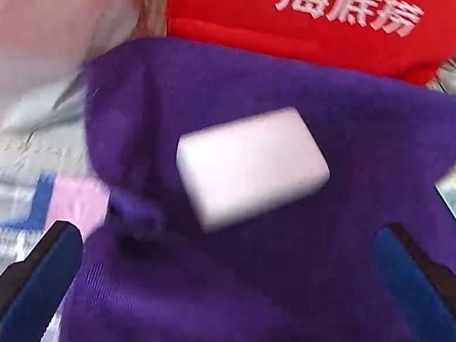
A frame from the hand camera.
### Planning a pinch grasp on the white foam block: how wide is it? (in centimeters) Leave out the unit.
5.5

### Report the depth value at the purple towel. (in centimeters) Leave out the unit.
18.4

